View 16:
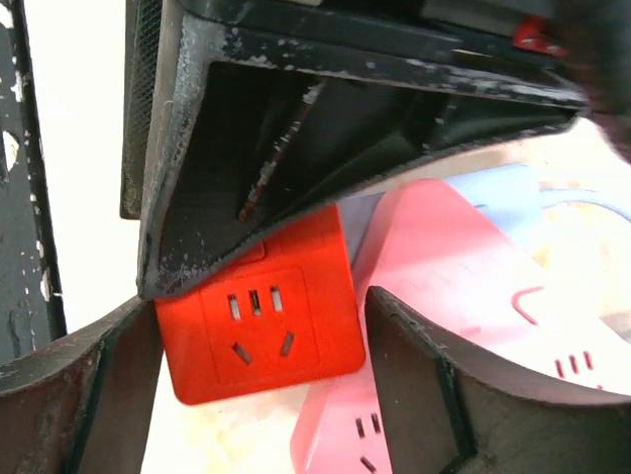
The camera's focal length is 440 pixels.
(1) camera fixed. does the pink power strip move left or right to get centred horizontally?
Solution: left
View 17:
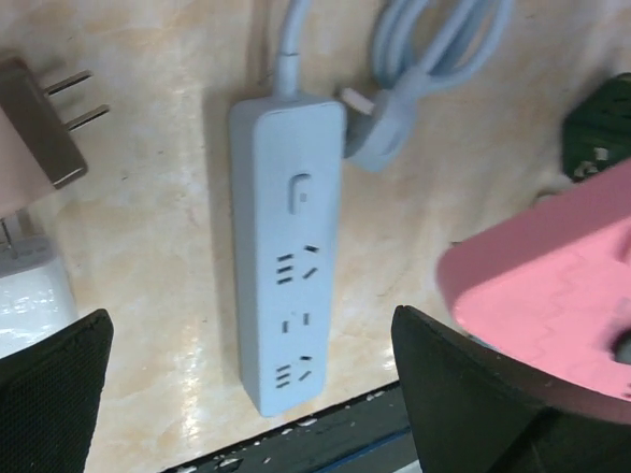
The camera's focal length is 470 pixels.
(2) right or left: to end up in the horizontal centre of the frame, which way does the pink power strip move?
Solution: left
